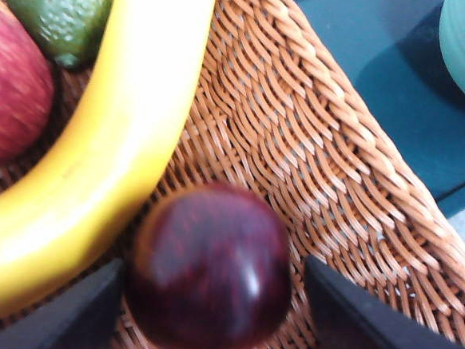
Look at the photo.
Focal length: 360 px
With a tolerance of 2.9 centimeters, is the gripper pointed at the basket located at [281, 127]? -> No.
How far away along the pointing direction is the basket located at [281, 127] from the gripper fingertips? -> 5.2 centimeters ahead.
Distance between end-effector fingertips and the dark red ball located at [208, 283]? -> Approximately 1.5 centimeters.
